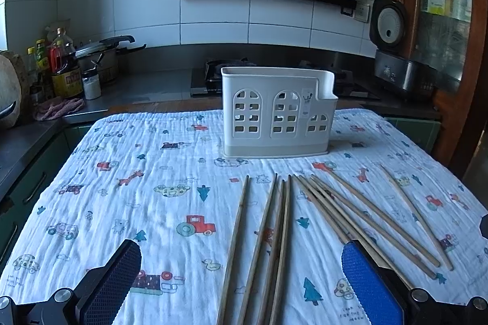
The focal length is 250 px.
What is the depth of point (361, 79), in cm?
114.0
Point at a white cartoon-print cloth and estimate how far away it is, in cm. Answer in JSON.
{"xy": [158, 194], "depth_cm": 33.5}
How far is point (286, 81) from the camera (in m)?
0.352
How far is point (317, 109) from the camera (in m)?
0.391
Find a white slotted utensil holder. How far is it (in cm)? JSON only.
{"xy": [278, 113], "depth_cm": 38.4}
